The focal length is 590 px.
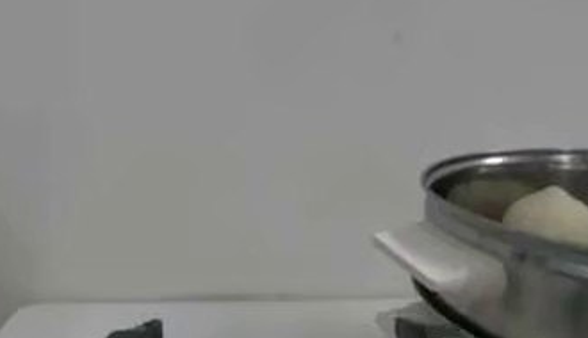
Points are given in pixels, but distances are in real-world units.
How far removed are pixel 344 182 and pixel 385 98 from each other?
0.108m

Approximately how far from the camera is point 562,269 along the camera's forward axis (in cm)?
30.3

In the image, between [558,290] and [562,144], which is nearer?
[558,290]

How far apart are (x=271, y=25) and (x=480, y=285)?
41.8cm

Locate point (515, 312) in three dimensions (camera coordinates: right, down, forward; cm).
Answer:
(12.0, 7.8, 32.3)

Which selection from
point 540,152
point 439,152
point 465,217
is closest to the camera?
point 465,217

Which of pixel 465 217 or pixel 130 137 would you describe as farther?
pixel 130 137

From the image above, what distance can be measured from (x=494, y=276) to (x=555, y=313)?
35mm

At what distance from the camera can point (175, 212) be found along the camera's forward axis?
69.8 centimetres

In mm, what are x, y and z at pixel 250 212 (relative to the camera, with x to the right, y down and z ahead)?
(-54, 53, 706)

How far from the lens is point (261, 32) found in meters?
0.657

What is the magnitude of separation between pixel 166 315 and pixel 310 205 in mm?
216

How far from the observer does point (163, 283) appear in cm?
71.8

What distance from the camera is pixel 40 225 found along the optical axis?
0.686 meters

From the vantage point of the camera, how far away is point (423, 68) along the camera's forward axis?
682mm

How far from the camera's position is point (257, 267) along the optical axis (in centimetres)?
72.4

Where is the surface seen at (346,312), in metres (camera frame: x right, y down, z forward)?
(0.062, 0.172, 0.703)

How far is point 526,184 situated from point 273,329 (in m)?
0.309

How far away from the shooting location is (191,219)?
702mm

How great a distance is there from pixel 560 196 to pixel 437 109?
0.230 meters

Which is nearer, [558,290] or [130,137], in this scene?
[558,290]

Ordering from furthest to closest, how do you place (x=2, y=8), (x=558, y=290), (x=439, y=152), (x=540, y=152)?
(x=439, y=152), (x=2, y=8), (x=540, y=152), (x=558, y=290)

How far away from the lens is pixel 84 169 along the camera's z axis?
0.676 m
